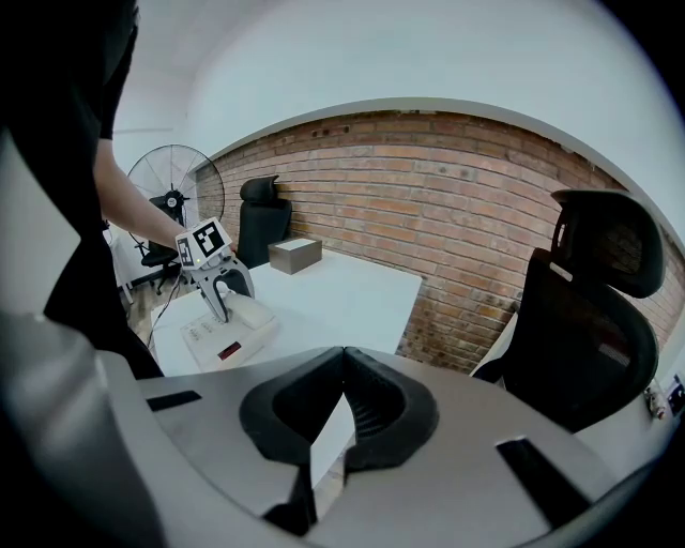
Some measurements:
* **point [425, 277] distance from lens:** 28 in.
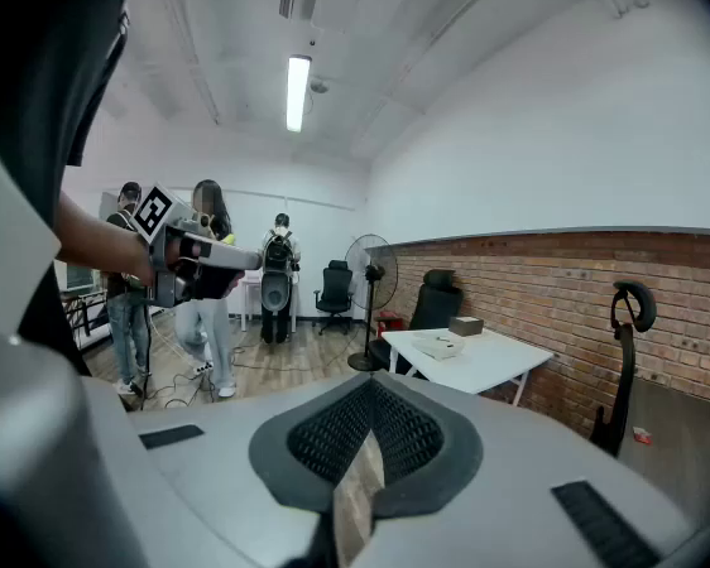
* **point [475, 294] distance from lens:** 53 in.
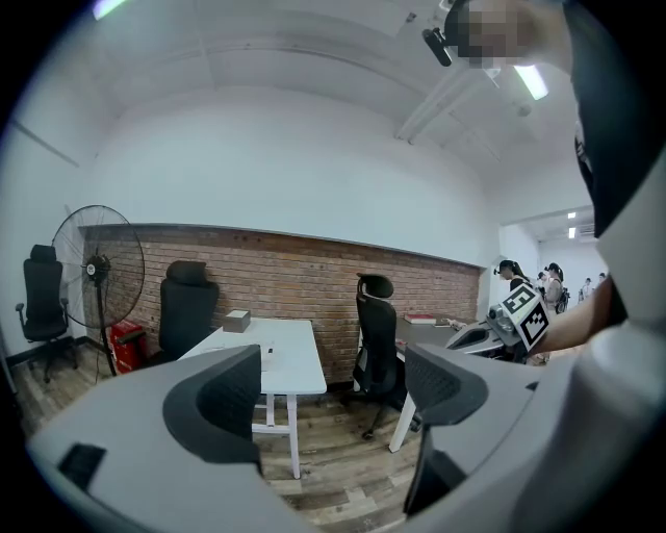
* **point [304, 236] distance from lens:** 49 in.
